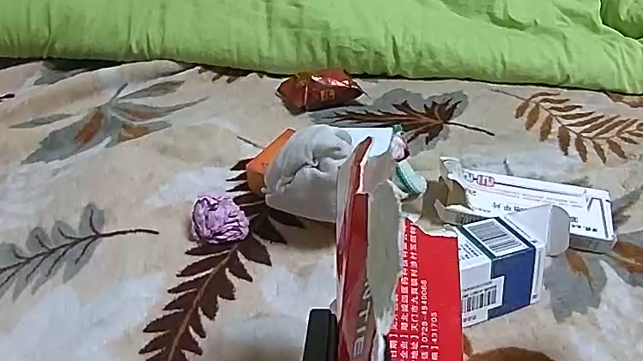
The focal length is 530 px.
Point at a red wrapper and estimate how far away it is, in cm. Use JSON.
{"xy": [314, 90], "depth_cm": 45.9}
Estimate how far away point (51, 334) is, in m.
0.22
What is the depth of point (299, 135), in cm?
27.7
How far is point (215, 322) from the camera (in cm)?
24.4
